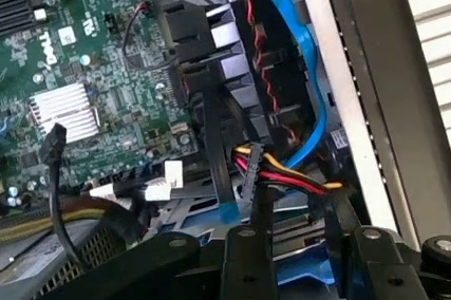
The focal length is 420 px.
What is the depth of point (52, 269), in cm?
24.3
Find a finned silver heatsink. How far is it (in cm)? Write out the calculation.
Pixel: (66, 106)
Opposite edges: (37, 122), (92, 107)
Apparent span = √((92 - 37)² + (122 - 107)²) = 57 px
True span ≈ 4.7 cm
Distance from the camera = focal length · true span / apparent span = 420 · 4.7 / 57 = 34.6 cm
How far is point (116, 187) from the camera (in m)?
0.294
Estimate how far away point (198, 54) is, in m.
0.265
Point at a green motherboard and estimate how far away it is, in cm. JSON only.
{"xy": [69, 53], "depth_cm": 34.0}
